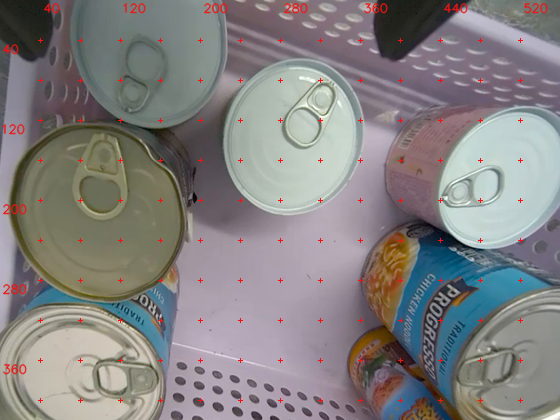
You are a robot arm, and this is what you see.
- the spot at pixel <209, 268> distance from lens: 26.2cm
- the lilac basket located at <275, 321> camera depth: 28.4cm
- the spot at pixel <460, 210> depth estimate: 22.1cm
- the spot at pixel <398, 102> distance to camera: 26.0cm
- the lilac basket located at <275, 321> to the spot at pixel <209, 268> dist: 7.0cm
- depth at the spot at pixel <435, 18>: 8.6cm
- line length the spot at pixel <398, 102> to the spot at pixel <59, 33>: 21.1cm
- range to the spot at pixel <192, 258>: 25.7cm
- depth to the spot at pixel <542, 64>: 19.1cm
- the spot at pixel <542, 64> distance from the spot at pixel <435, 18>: 13.7cm
